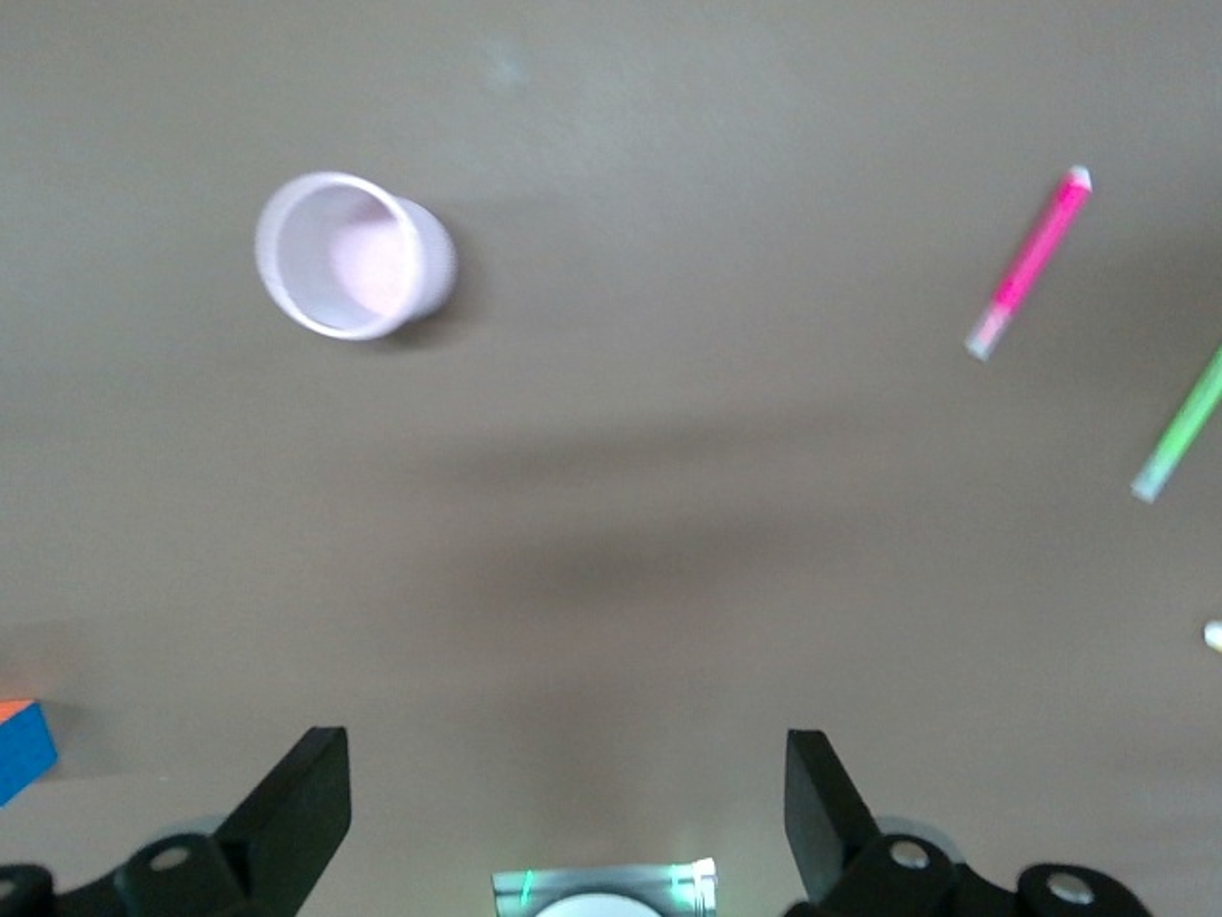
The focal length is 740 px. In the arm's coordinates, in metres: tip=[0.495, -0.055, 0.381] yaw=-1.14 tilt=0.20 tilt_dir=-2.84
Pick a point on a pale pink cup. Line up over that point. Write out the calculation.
Pale pink cup: at (354, 255)
Spot straight below the gripper: (614, 402)
Offset right in the picture ≈ -0.169 m
Offset up in the picture ≈ 0.105 m
Picture right, in the arm's axes = (cos(yaw), sin(yaw)) = (cos(-1.14), sin(-1.14)) = (0.418, -0.909)
Picture up, in the arm's axes = (-sin(yaw), cos(yaw)) = (0.909, 0.418)
Move = offset right × picture right + offset up × picture up = -0.169 × (0.418, -0.909) + 0.105 × (0.909, 0.418) = (0.025, 0.198) m
New position = tip + move = (0.495, -0.055) + (0.025, 0.198) = (0.520, 0.143) m
Length of the move = √(0.025² + 0.198²) = 0.200 m
Lined up to begin with (within 0.02 m)? 0.200 ≥ 0.02, so no
